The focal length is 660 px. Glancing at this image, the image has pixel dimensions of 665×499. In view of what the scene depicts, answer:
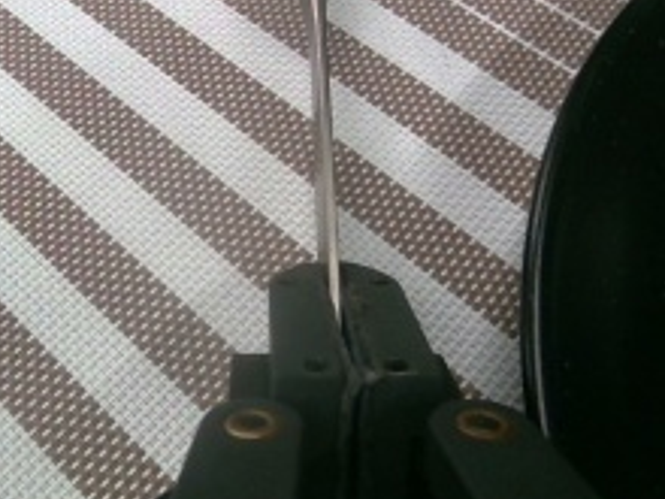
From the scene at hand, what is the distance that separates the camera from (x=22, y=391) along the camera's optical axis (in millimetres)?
107

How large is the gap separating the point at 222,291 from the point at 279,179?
0.026 m

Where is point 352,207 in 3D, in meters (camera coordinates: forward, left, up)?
(0.127, -0.003, 0.008)

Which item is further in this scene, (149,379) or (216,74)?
(216,74)

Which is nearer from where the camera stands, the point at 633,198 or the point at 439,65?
the point at 633,198

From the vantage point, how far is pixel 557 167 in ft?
0.328

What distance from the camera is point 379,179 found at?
130 millimetres

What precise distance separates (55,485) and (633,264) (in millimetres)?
98

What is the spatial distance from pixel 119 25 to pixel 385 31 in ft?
0.193

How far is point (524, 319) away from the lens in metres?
0.090

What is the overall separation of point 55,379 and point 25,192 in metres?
0.039

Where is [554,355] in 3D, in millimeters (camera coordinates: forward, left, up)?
(89, -29, -14)

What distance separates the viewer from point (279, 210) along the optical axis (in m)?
0.126

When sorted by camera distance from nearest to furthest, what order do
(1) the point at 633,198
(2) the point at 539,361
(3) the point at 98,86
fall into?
(2) the point at 539,361
(1) the point at 633,198
(3) the point at 98,86

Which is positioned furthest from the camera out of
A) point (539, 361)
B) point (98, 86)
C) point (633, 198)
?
point (98, 86)

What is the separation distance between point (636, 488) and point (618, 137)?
2.08 inches

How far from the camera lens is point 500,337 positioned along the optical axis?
117 mm

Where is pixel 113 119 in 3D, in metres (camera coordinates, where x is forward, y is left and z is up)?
(0.133, 0.046, 0.027)

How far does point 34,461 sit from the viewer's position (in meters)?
0.102

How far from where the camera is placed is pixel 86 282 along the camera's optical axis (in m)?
0.117

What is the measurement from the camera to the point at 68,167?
5.01 inches

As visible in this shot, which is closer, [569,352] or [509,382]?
[569,352]

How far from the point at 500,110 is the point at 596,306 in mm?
55
